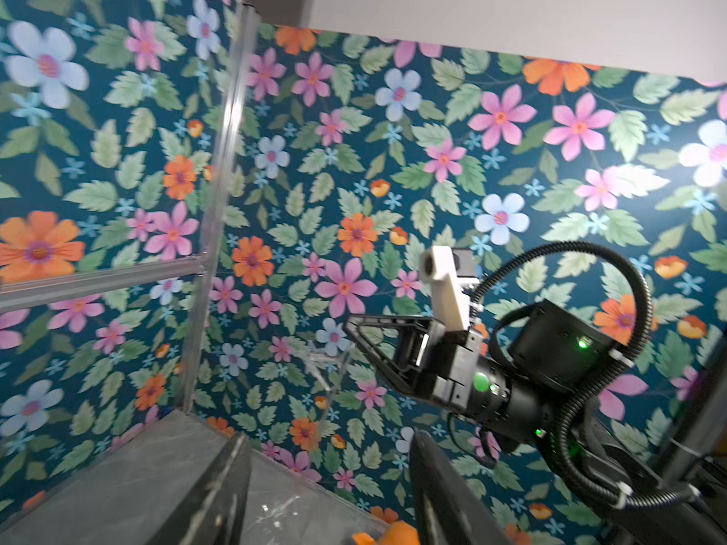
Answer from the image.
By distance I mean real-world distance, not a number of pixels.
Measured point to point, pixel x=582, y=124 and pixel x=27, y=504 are 1.16 metres apart.
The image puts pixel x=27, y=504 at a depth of 0.49 metres.
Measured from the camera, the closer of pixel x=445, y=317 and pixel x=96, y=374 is pixel x=445, y=317.
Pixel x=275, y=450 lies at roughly 0.81 metres from the camera.
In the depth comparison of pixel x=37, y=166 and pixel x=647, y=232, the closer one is pixel x=37, y=166.
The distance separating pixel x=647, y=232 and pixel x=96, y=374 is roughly 1.04 metres.
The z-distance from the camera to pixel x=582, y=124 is 0.55 metres.
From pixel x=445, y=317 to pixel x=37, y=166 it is 0.56 metres.
